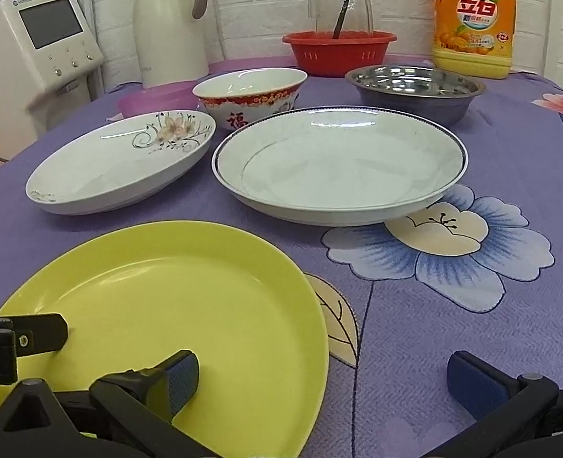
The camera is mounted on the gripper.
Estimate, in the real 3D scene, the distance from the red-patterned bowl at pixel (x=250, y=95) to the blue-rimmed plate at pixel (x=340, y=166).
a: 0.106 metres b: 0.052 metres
a

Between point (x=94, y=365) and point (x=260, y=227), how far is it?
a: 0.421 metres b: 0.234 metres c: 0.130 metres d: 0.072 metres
c

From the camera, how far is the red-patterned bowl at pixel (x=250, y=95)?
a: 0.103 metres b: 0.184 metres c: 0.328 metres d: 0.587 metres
c

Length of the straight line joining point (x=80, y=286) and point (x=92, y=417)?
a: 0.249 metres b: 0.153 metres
b

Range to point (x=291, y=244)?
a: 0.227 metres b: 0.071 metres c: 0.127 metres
a

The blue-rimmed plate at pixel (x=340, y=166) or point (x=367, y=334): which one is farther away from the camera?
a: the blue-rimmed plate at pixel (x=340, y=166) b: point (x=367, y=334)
a

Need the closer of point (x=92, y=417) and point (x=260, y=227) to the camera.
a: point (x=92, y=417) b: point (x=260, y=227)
a

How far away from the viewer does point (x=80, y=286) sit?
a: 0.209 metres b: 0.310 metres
a

